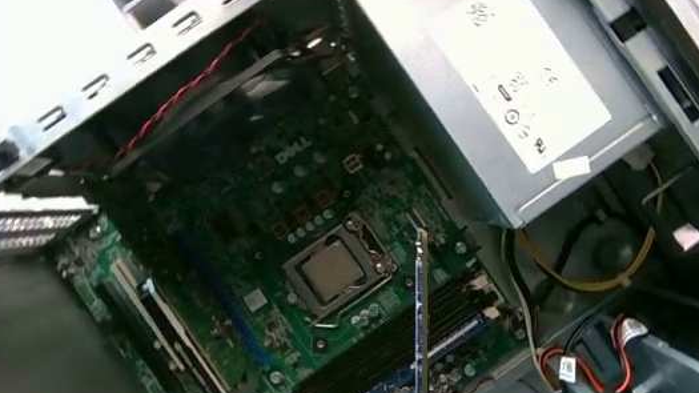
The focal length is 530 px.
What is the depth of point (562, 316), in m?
0.379
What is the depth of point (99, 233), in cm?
36.7
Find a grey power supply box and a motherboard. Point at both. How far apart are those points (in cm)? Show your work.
Grey power supply box: at (529, 97), depth ≈ 22.6 cm
Motherboard: at (250, 285), depth ≈ 36.8 cm
Difference in the image plane ≈ 18.7 cm
Depth difference = 36.8 − 22.6 = 14.2 cm
Total distance = √(difference in the image plane² + depth difference²) = √(18.7² + 14.2²) = 23.5 cm
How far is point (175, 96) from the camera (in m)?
0.218
